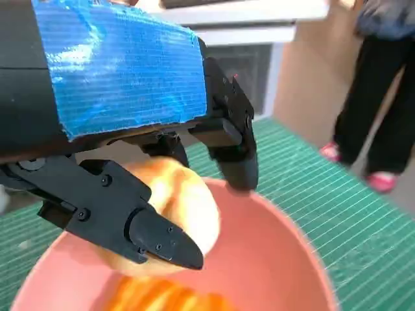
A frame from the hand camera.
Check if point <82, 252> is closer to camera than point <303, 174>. yes
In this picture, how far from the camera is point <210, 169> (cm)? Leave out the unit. 37.7
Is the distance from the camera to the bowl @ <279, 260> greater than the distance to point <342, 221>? no
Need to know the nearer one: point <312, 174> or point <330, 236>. point <330, 236>
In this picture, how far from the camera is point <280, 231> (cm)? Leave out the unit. 20.2
